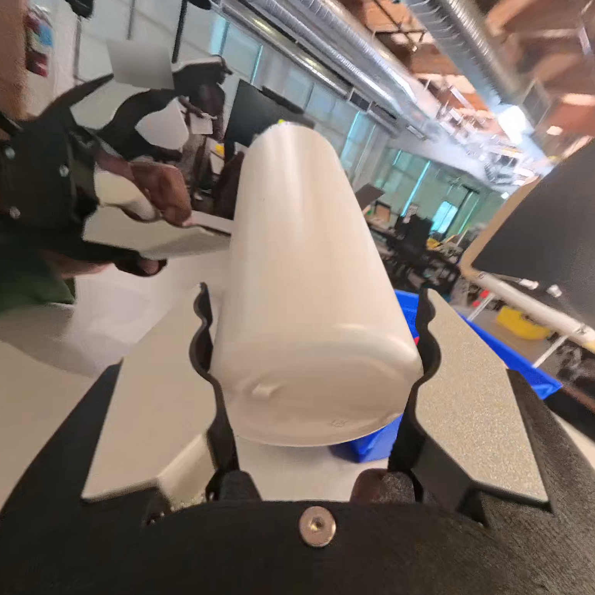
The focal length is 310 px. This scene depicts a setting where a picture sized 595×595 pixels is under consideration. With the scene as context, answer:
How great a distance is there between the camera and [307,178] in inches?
5.81

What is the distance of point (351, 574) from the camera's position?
0.043 meters

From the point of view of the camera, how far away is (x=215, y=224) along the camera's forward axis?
0.830 metres

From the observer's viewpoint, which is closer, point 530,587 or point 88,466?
point 530,587

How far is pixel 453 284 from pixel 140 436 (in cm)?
494.0

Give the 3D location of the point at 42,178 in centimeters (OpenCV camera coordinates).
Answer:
(-16.2, -7.5, 21.6)

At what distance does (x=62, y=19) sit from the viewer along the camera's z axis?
4460mm

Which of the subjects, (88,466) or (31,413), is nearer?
(88,466)

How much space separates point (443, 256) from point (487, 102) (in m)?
1.934

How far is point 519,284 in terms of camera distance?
1.807 feet

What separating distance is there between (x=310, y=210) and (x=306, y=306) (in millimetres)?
54

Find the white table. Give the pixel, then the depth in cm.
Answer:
(20,403), 22.1 cm

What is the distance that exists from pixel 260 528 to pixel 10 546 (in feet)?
0.135

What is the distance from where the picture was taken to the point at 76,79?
4781mm

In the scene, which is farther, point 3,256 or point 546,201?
point 546,201

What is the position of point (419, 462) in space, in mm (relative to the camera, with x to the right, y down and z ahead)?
(28, 38, 67)

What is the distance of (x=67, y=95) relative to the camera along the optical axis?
222 mm

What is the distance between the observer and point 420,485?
0.224 feet
